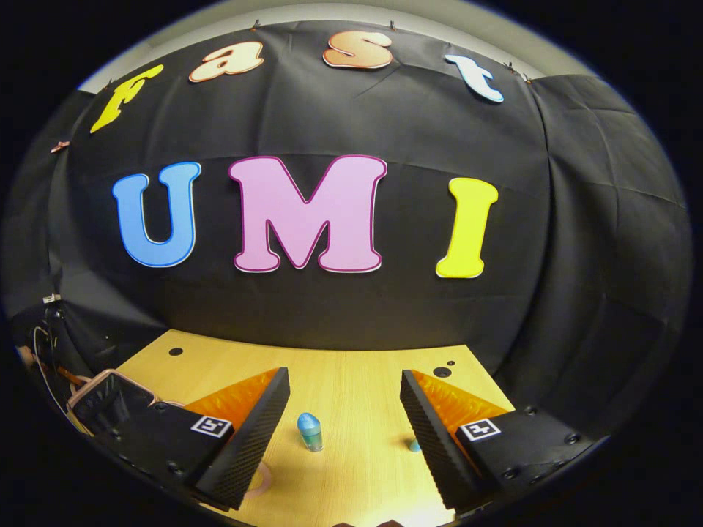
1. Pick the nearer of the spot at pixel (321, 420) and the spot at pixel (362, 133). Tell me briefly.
The spot at pixel (321, 420) sits closer.
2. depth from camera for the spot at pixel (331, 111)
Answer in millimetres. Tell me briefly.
About 444 millimetres from the camera.
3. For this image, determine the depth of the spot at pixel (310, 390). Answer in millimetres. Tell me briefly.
Approximately 497 millimetres.
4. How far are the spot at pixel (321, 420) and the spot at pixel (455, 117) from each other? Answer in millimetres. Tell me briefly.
About 904 millimetres, straight-line.
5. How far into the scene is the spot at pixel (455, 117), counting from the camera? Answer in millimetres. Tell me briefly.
That's 467 millimetres.
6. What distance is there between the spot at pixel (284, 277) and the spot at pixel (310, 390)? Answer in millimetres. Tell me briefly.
Close to 332 millimetres.
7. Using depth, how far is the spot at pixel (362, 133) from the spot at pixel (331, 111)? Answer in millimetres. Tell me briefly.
101 millimetres or so.
